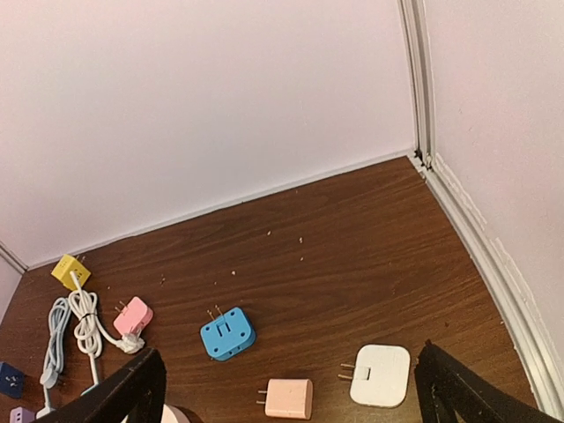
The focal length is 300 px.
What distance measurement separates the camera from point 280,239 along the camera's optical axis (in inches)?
18.19

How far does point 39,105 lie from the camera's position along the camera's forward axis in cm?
41.1

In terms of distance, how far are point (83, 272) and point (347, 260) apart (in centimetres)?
54.2

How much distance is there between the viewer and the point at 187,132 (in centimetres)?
48.9

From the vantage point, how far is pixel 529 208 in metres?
0.26

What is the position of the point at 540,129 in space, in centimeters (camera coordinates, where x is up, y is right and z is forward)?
(7.8, 24.8, 21.1)

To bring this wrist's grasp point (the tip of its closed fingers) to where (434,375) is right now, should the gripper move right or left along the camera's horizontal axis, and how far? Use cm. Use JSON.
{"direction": "right", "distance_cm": 4.6}

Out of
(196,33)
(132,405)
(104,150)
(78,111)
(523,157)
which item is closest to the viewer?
(132,405)

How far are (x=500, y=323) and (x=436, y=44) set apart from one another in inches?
15.22

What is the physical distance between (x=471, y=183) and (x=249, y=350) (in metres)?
0.40

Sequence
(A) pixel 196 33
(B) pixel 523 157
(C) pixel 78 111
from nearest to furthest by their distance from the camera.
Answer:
(B) pixel 523 157, (A) pixel 196 33, (C) pixel 78 111

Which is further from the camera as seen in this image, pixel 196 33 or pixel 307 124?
pixel 307 124

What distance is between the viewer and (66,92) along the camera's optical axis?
40.9 centimetres

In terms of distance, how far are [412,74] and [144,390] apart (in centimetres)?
52.4

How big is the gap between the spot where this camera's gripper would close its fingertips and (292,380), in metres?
0.22

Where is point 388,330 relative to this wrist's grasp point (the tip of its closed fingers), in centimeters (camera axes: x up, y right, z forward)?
(-8.2, 11.3, 21.3)

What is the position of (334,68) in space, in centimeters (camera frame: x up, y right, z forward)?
(22.4, 7.6, 43.6)

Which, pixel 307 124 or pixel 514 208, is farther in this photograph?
pixel 307 124

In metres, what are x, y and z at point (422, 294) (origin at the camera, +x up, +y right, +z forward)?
(-0.101, 0.162, 0.322)

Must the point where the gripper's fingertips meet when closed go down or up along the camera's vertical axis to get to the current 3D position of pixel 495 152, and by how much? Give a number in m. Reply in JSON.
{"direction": "up", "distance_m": 0.127}

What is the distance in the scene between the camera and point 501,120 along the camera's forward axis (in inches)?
10.82

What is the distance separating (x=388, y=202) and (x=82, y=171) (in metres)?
0.59

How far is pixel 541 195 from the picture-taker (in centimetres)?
23.6

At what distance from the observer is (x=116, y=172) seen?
0.53 meters

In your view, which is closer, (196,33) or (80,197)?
(196,33)

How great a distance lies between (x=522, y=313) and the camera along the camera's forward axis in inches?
11.03

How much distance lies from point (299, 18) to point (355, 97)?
0.16 meters
